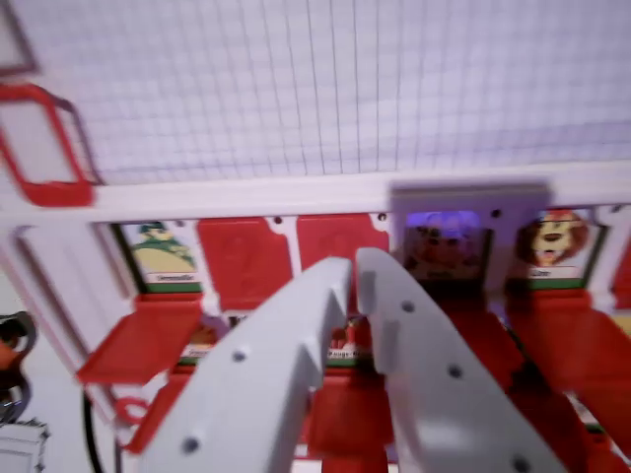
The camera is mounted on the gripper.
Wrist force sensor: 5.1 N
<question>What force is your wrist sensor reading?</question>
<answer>My wrist force sensor reads 5.1 N.</answer>
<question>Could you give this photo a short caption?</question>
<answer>Gripper over red flaps and picture cards</answer>
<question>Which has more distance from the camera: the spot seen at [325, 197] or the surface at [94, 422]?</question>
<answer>surface at [94, 422]</answer>
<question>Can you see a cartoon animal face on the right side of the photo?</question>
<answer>Yes, there is a cartoon animal face on a card on the right.</answer>
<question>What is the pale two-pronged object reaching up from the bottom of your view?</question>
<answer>It looks like the pair of fingers of your own gripper.</answer>
